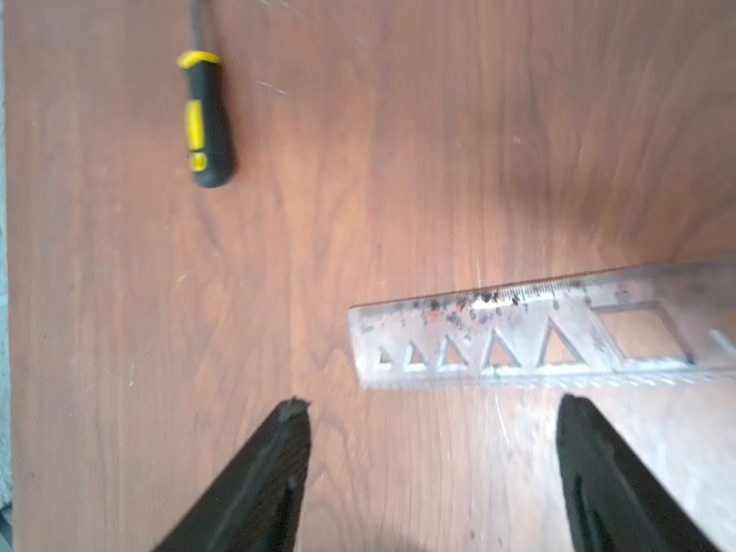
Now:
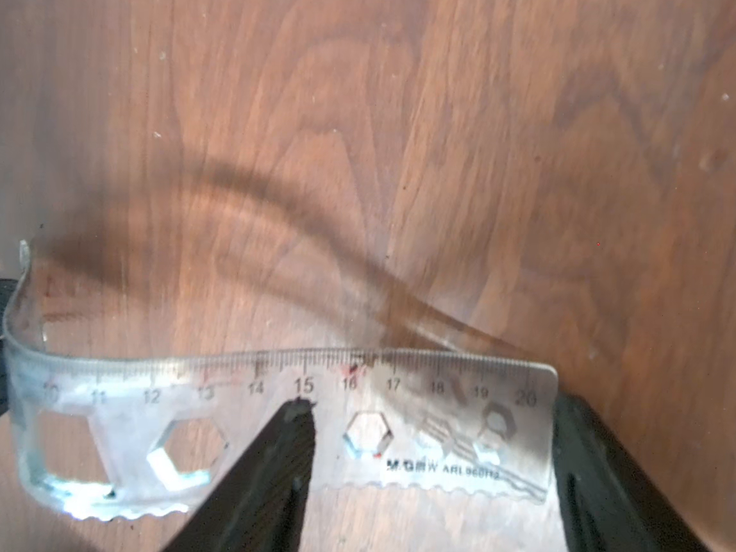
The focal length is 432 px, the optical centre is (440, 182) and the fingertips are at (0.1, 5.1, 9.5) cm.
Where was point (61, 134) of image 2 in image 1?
[398, 161]
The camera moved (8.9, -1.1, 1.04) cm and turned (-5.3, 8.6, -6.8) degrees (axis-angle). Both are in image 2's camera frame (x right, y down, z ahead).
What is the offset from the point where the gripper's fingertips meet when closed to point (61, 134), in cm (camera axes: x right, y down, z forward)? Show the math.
Same point in image 1: (398, 161)
Lens distortion: small
Corrected for the turn = (398, 161) rotated by (5.3, -8.6, 6.8) degrees = (336, 111)
Disparity in x = 336 - 61 = 275 px
Pixels from centre = 336 - 440 = -104 px
Depth = (focal length * move right - pixels from centre * move ahead) / disparity = (432 * 8.9 - (-104) * 1.04) / 275 = (3844.8 - (-108.16)) / 275 = 3952.96 / 275 = 14.4 cm
Right of the camera = (x - centre x) * depth / focal length = (61 - 440) * 14.4 / 432 = -12.6 cm
Down from the camera = (y - centre y) * depth / focal length = (134 - 182) * 14.4 / 432 = -1.6 cm
Offset = (right, down, depth) - fingertips = (-12.6, -1.6, 14.4) - (0.1, 5.1, 9.5) = (-12.7, -6.7, 4.9) cm
Between the fingers? no
